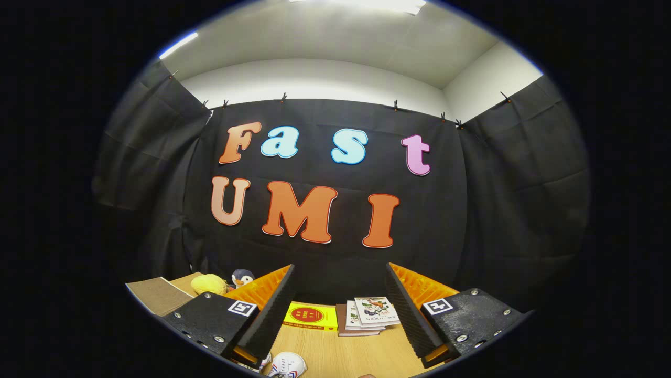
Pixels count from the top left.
From this vantage point, how far off is the little penguin toy at (242, 276) (cm)? Answer in JSON.
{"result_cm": 53.3}
How far is the spot at pixel (315, 154) to the yellow book at (310, 317) (cm)? Answer in JSON.
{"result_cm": 89.3}
depth from camera for the yellow book at (310, 317)
Measure in cm. Answer in JSON.
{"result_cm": 49.9}
